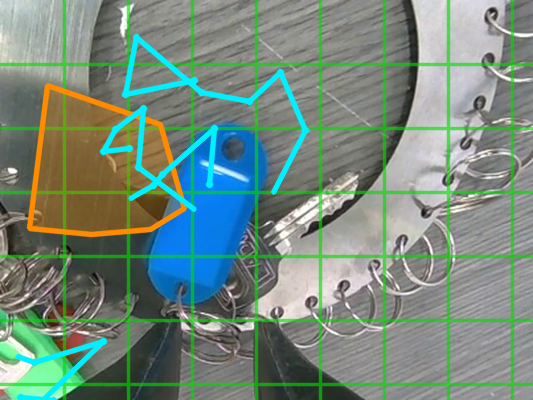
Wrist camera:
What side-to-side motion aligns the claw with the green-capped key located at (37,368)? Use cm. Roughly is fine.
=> 5 cm left
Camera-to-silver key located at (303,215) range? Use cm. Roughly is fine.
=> Approximately 15 cm
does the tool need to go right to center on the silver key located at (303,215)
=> Yes
